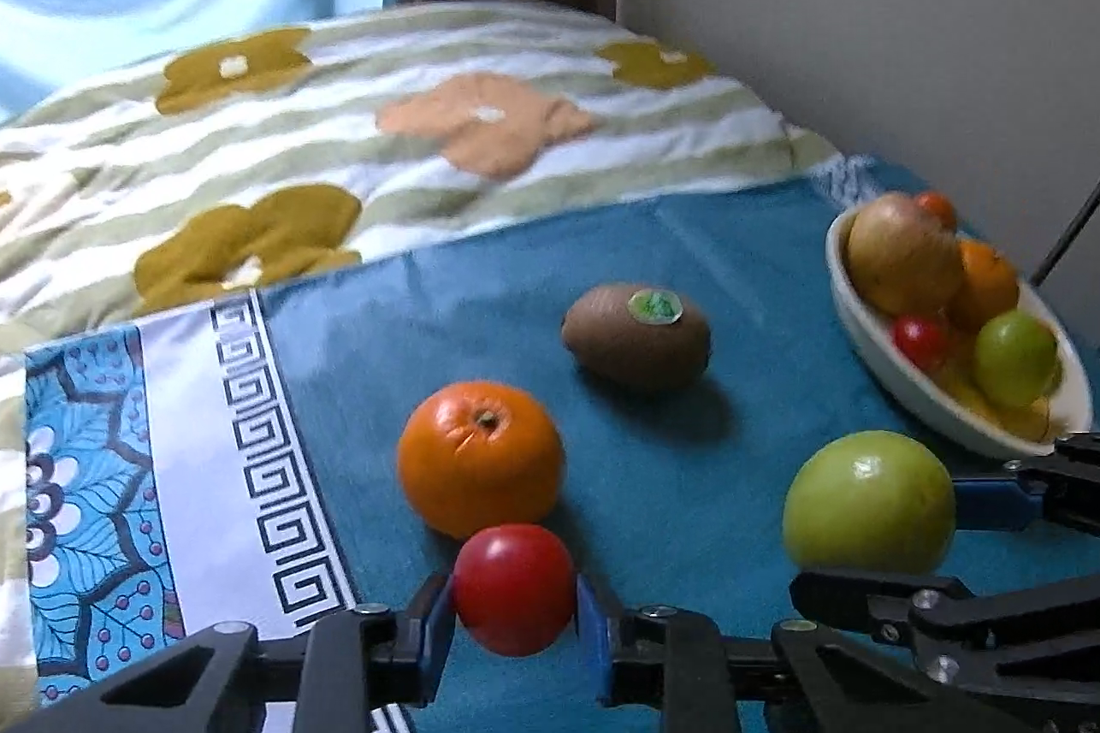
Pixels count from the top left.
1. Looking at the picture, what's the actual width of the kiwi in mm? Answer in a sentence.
From the image, the width of the kiwi is estimated at 64 mm.
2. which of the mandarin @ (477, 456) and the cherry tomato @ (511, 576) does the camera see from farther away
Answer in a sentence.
Ranking the mandarin @ (477, 456) and the cherry tomato @ (511, 576) by depth, the farther comes out as the mandarin.
